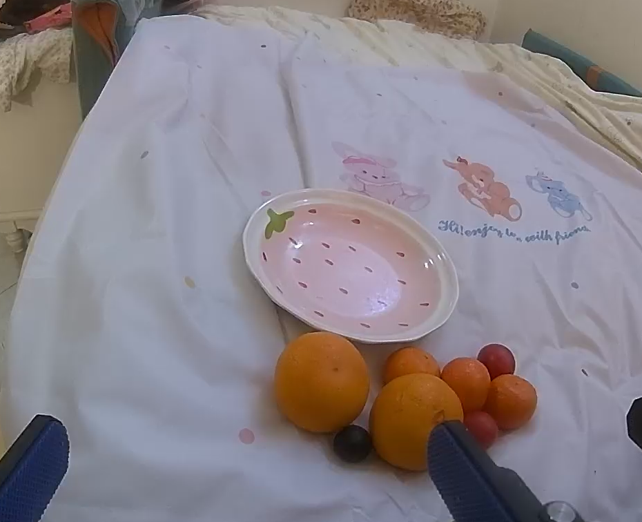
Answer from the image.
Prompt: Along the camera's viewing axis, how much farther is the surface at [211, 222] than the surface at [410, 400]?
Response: Estimated 14.0 cm.

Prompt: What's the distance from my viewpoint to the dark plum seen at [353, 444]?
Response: The camera is 24.1 cm from the dark plum seen at [353, 444].

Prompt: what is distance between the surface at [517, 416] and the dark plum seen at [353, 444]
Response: 12.9 cm

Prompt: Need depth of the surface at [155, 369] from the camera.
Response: The surface at [155, 369] sits about 24.7 cm away.

